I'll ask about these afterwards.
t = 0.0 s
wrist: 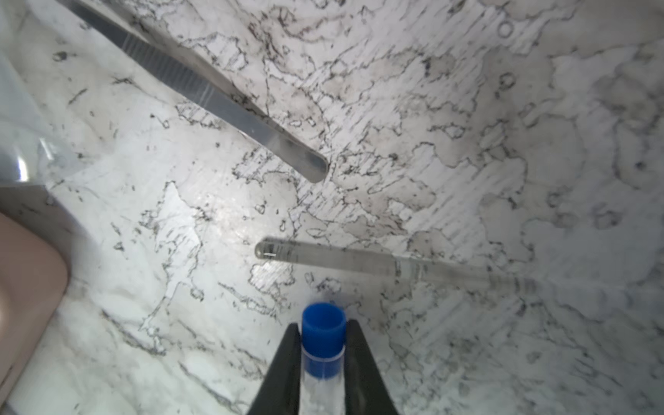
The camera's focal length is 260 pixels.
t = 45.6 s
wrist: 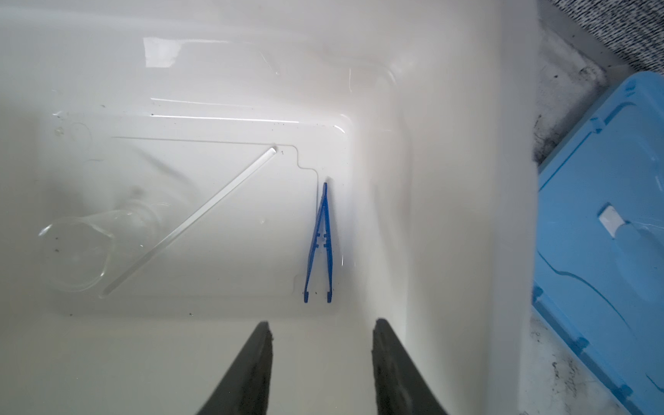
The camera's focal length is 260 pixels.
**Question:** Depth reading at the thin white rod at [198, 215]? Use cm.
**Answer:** About 23.2 cm.

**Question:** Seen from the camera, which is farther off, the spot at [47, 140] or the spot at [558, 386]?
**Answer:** The spot at [558, 386].

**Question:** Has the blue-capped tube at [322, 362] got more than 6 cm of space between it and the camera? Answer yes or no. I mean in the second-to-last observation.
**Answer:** Yes.

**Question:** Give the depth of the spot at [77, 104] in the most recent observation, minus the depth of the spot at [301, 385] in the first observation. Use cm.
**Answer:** 9.2 cm.

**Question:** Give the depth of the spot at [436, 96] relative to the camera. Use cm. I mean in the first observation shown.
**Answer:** About 9.2 cm.

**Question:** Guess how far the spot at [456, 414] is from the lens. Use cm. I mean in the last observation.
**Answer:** About 11.8 cm.

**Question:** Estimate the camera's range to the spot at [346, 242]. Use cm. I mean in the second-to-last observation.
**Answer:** About 10.1 cm.

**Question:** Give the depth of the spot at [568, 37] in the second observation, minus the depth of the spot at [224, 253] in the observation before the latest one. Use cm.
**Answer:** 17.6 cm.

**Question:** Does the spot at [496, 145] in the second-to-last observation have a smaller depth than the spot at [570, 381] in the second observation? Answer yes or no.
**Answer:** Yes.

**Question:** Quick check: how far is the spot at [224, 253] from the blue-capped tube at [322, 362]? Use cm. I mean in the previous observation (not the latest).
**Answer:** About 5.3 cm.

